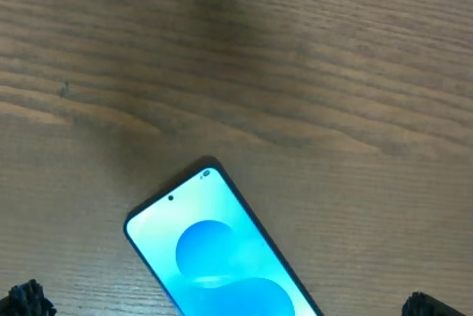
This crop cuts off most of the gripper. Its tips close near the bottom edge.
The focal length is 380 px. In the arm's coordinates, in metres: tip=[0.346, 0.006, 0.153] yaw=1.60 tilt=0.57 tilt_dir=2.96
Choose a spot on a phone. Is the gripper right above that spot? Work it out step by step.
Phone: at (201, 241)
Going straight down, the gripper lands at: (190, 256)
Offset right in the image ≈ 0.007 m
Offset up in the image ≈ 0.010 m
Image right, in the arm's axes = (cos(yaw), sin(yaw)) = (cos(1.60), sin(1.60)) = (-0.029, 1.000)
Image up, in the arm's axes = (-sin(yaw), cos(yaw)) = (-1.000, -0.029)
Move = offset right × image right + offset up × image up = 0.007 × (-0.029, 1.000) + 0.010 × (-1.000, -0.029) = (-0.010, 0.007) m
Target = tip + move = (0.346, 0.006) + (-0.010, 0.007) = (0.336, 0.013) m
Distance to move = √((-0.010)² + 0.007²) = 0.012 m
Lined up (within 0.02 m)? 0.012 < 0.02, so yes
